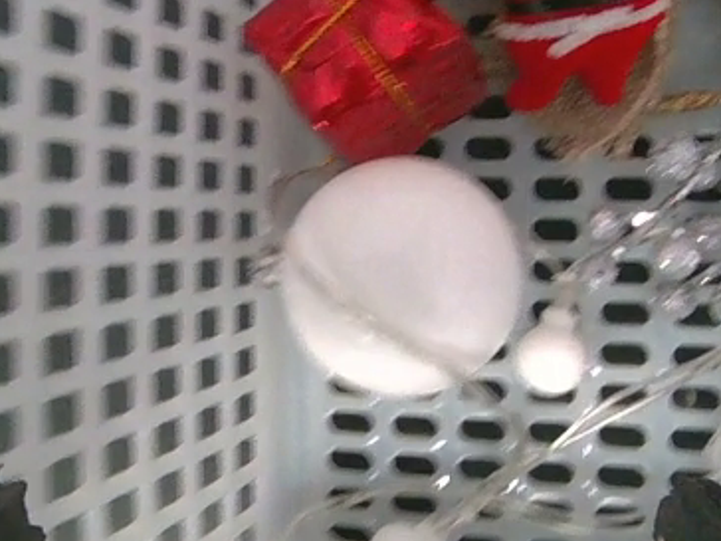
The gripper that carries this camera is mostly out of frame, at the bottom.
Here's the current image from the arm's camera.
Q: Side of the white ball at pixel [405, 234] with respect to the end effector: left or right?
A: Right
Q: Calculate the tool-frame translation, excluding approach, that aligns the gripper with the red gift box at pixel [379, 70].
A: Right 6 millimeters and up 36 millimeters
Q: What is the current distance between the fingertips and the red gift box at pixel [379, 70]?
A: About 92 millimeters
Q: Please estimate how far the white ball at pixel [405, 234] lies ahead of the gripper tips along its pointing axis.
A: About 66 millimeters
